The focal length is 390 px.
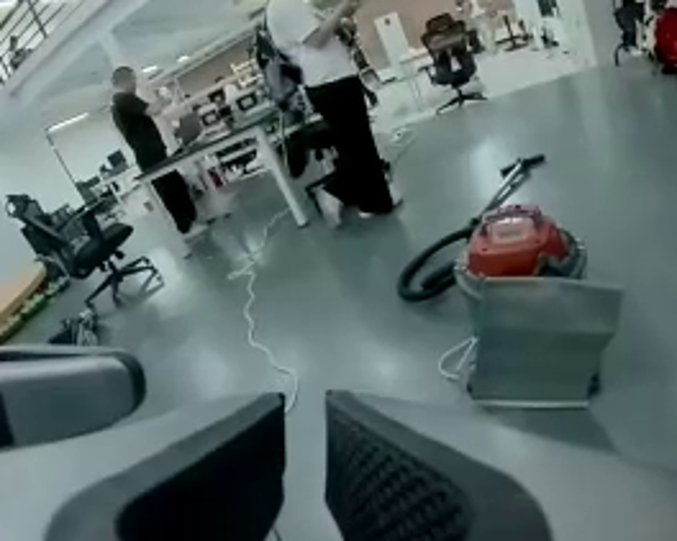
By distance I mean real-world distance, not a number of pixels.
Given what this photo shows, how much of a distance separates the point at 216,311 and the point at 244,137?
3.523 ft

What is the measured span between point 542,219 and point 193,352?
1.58 m

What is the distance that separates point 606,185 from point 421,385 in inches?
50.82

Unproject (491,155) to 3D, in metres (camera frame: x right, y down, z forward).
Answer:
(1.000, -0.722, 2.369)

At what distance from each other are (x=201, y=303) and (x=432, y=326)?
1395mm

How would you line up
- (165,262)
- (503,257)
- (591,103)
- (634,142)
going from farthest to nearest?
(165,262) → (591,103) → (634,142) → (503,257)

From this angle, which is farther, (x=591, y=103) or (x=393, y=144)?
(x=393, y=144)

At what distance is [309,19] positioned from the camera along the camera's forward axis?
1639 mm

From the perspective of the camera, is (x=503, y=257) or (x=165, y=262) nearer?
(x=503, y=257)

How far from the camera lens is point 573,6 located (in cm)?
316.8

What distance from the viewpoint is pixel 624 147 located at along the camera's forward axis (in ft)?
5.85

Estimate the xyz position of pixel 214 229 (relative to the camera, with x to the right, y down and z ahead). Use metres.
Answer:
(-1.099, -0.349, 3.308)

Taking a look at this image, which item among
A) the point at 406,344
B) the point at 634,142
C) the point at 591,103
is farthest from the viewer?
the point at 591,103

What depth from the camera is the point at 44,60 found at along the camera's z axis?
3.98 metres

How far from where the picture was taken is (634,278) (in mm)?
1152

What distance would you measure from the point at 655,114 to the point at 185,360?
2.98 meters

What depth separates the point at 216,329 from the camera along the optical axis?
1.92 metres

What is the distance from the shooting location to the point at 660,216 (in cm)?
130.3

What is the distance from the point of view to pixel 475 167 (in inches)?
91.09

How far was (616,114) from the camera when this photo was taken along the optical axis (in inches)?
83.75

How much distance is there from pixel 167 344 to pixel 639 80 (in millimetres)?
3721

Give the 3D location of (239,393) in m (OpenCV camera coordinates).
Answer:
(-0.372, 0.482, 1.467)

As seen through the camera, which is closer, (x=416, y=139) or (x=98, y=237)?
(x=98, y=237)
